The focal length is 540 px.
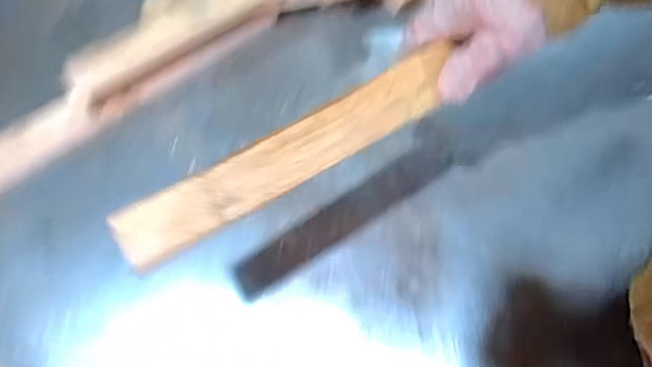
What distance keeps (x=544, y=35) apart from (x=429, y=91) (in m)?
0.082

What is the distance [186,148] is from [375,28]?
9.70 inches

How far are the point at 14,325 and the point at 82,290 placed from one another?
0.245ft

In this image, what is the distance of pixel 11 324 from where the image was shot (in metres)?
0.571

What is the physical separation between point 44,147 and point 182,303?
24.1 cm

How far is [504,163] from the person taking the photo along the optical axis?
1.796 ft

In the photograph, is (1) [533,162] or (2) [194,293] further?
(2) [194,293]

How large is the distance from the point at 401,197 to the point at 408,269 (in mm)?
69

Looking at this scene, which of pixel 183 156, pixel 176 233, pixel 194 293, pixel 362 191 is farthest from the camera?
pixel 194 293

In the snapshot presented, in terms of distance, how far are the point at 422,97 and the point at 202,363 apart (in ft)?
1.442

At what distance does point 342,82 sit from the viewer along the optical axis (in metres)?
0.599

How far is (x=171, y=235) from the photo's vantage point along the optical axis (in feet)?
1.095

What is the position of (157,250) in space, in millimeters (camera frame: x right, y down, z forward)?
(-103, 41, 330)

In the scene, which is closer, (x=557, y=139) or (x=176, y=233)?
(x=176, y=233)

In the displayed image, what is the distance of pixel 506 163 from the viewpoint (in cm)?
54.8

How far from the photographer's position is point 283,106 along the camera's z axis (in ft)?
1.933

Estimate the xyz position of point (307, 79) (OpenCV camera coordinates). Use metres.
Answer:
(-0.021, -0.115, 0.596)

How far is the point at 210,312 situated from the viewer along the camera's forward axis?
66.9 cm

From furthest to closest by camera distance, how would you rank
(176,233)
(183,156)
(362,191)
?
(183,156) → (362,191) → (176,233)

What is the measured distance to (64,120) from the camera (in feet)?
1.844

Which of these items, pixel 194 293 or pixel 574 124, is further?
pixel 194 293

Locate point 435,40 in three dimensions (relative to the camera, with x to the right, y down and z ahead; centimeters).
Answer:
(7.8, -10.2, 38.1)

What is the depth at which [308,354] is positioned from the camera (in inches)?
26.61
